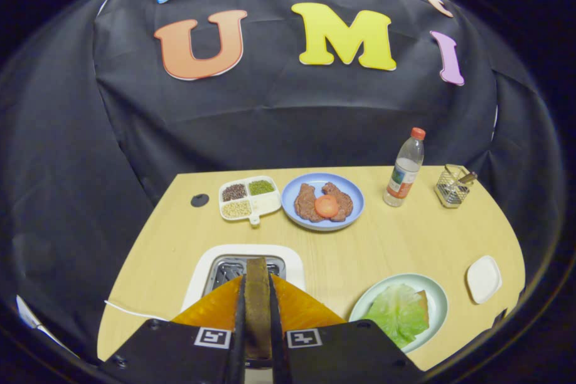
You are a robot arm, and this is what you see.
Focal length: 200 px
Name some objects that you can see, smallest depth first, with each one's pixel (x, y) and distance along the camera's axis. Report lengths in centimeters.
clear plastic bottle: [409, 160]; 36.0 cm
tomato slice: [326, 206]; 45.8 cm
brown meat patty: [345, 203]; 46.7 cm
brown meat patty: [304, 202]; 48.8 cm
white divided tray: [266, 203]; 50.4 cm
blue plate: [317, 180]; 56.0 cm

